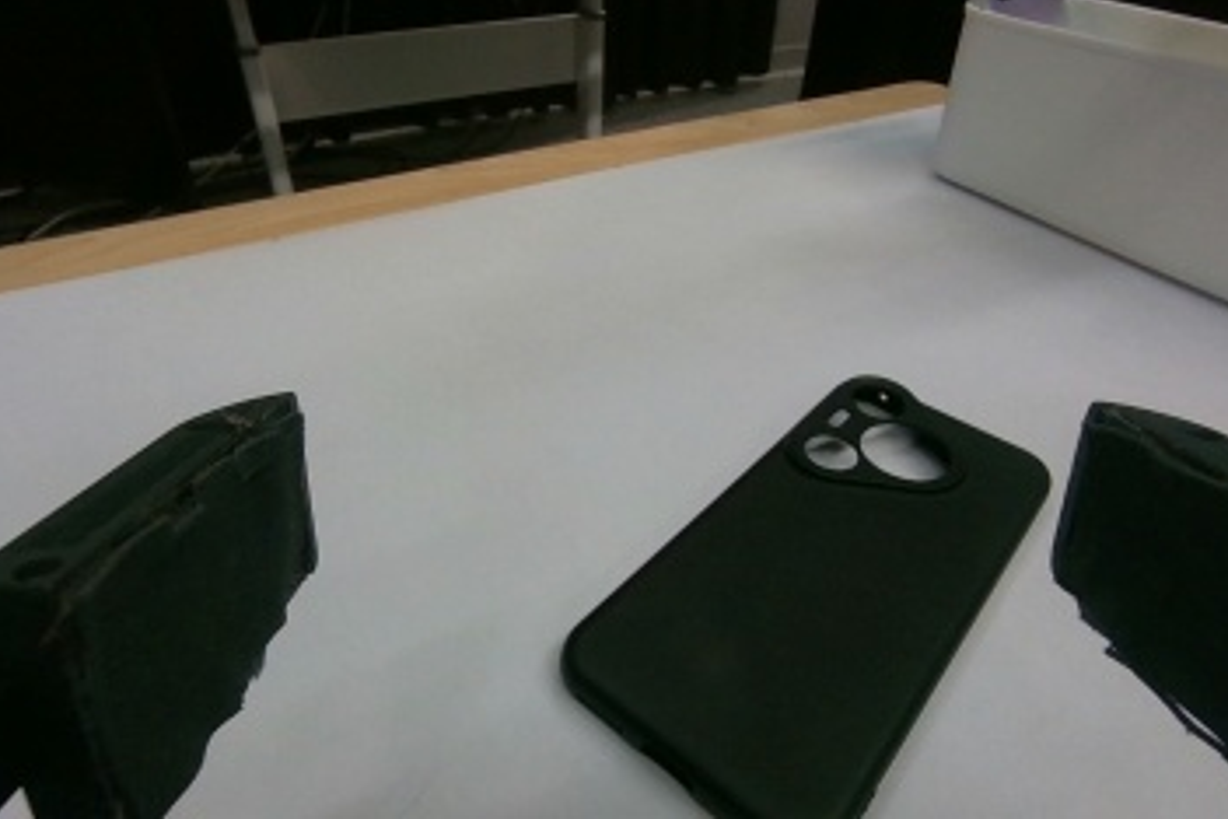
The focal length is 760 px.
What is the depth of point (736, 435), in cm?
27.0
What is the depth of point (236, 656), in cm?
7.2
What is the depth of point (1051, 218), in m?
0.41
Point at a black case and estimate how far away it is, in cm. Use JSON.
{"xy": [816, 586], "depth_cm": 20.8}
